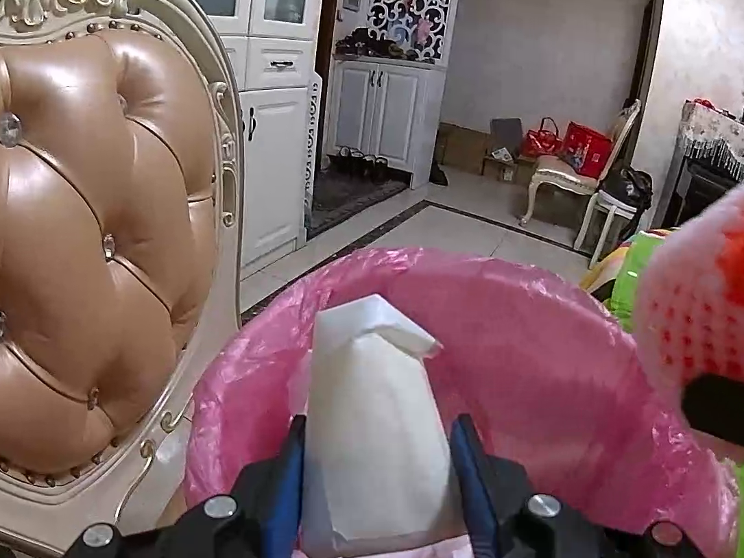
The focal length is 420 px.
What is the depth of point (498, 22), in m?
3.084
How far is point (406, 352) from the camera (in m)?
0.118
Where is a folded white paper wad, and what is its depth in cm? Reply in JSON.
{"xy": [375, 415], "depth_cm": 10.4}
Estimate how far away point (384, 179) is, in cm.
315.4
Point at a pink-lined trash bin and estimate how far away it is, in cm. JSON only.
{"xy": [557, 339], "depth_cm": 24.6}
